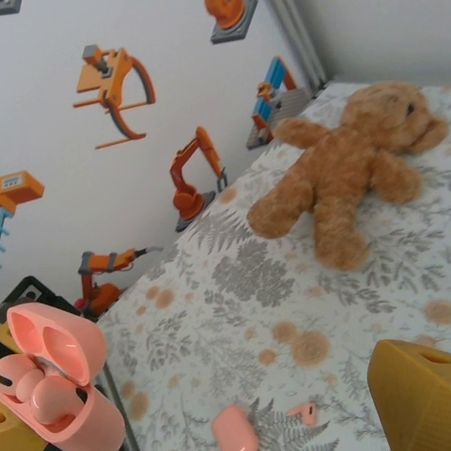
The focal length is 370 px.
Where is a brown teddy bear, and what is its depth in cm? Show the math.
Location: (387, 121)
Edge pixels: (274, 132), (417, 197)
Size in the image = √((417 - 274)² + (197 - 132)²) = 157 px
True size ≈ 21.0 cm
Depth = focal length × true size / size in the image = 370 × 21.0 / 157 = 49.5 cm
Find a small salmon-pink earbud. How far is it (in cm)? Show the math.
Location: (57, 396)
Edge pixels: (50, 376), (63, 417)
Size in the image = √((63 - 50)² + (417 - 376)²) = 43 px
True size ≈ 1.4 cm
Depth = focal length × true size / size in the image = 370 × 1.4 / 43 = 12.0 cm
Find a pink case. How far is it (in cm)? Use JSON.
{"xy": [46, 333], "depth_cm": 13.7}
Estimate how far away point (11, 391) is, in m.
0.14
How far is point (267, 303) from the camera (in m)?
0.52
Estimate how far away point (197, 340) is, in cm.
55.6
